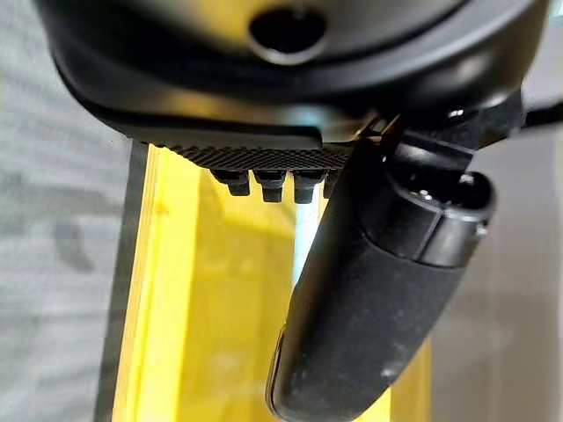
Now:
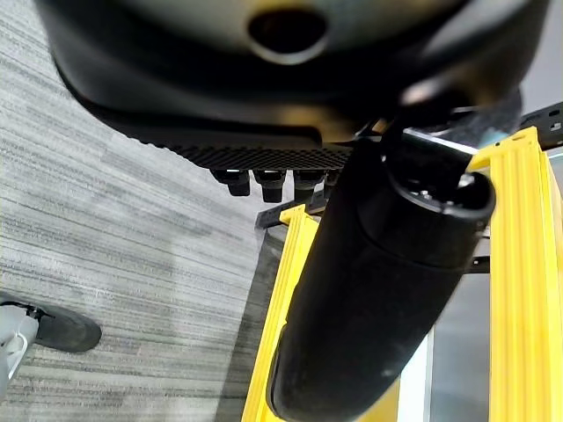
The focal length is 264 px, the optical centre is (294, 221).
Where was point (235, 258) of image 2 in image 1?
[94, 168]
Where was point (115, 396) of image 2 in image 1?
out of view
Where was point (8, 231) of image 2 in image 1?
out of view
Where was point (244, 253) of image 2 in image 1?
[107, 163]
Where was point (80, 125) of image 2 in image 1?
out of view
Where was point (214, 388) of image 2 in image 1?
[95, 308]
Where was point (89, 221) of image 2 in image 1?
out of view
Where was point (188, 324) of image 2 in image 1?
[42, 247]
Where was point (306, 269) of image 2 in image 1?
on the gripper
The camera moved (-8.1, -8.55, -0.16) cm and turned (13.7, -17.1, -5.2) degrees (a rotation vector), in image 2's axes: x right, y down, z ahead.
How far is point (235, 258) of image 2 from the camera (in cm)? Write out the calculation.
In image 1: (94, 168)
Lens distortion: small
With the camera's turn undone = (94, 168) rotated by (-13.7, 17.1, 5.2) degrees = (202, 224)
Shift in y = 224 - 258 = -34 px
Pixels from centre = 224 - 221 = 3 px
Depth = (focal length * move down - pixels from centre * move ahead) / shift = (264 * (-8.55) - 3 * (-0.16)) / (-34) = (-2257.2 - (-0.48)) / (-34) = -2256.72 / (-34) = 66.4 cm
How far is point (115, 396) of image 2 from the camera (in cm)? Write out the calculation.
In image 1: out of view, so can't triangulate
Depth ~ 48.6 cm
